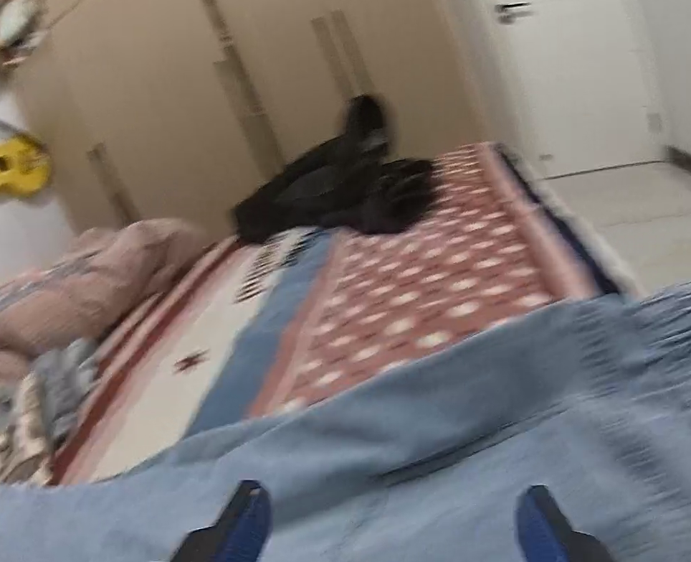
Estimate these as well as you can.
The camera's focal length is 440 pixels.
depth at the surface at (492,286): 0.40 m
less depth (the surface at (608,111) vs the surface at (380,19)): the surface at (380,19)
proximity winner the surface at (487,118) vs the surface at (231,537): the surface at (231,537)
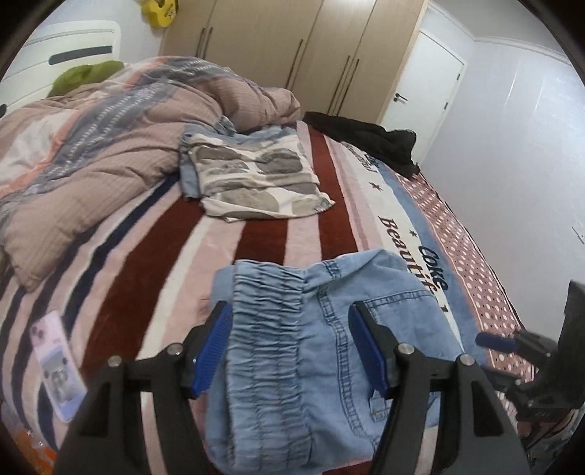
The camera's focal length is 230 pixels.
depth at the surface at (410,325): 0.18 m
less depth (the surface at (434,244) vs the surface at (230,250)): the surface at (230,250)
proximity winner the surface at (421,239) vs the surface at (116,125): the surface at (116,125)
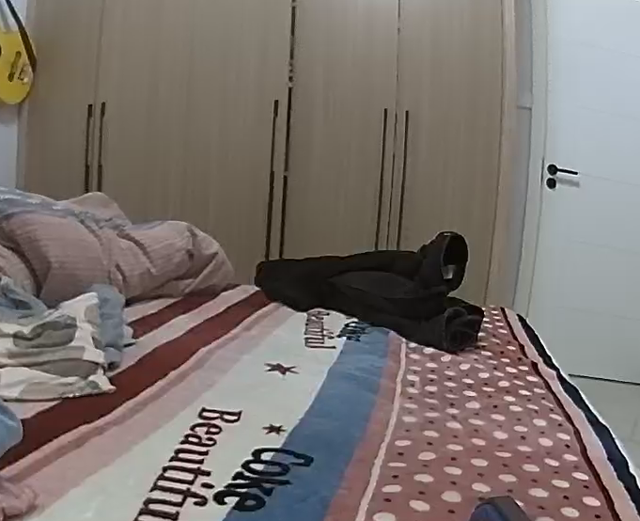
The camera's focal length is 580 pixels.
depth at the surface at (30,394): 0.66 m
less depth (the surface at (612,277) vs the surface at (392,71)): the surface at (392,71)
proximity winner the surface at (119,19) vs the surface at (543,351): the surface at (543,351)
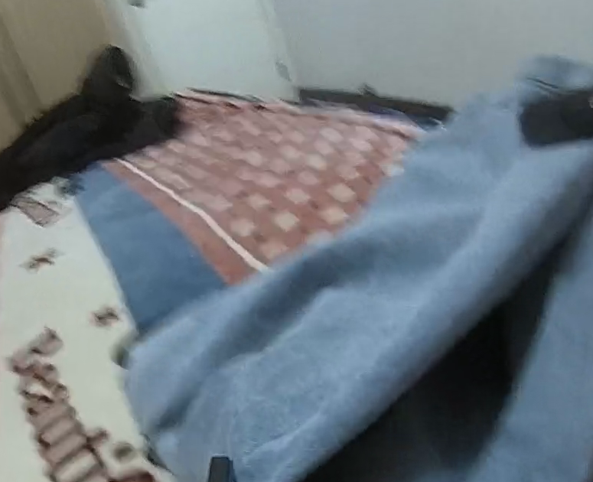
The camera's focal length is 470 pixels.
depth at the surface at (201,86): 2.63 m
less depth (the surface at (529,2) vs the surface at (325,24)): the surface at (529,2)
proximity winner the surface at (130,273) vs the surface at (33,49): the surface at (130,273)
